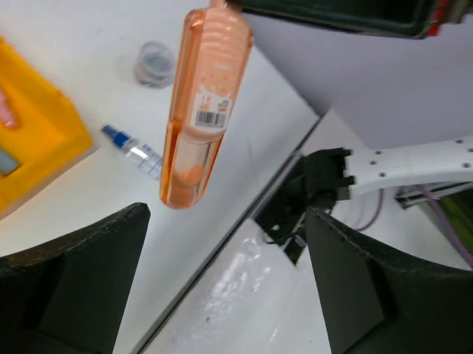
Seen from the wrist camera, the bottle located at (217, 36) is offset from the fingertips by 0.001 metres to the left.
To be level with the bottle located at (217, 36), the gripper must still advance 0.024 metres.
